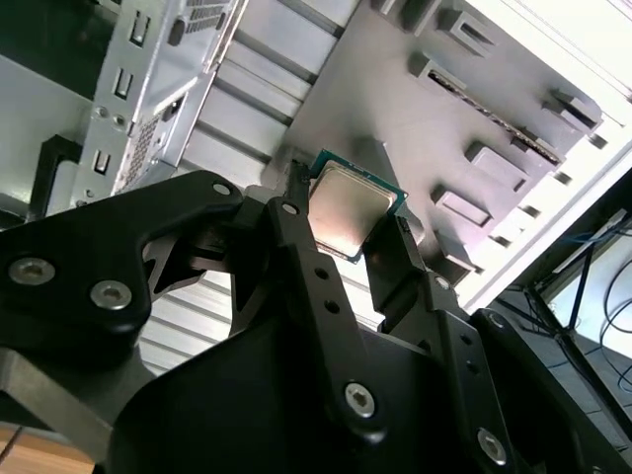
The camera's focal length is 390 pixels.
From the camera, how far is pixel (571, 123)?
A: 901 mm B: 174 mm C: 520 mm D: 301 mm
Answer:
D
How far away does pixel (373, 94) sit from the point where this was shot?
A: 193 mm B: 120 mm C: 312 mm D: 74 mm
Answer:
C
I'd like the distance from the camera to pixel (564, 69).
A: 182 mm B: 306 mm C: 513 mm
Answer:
B
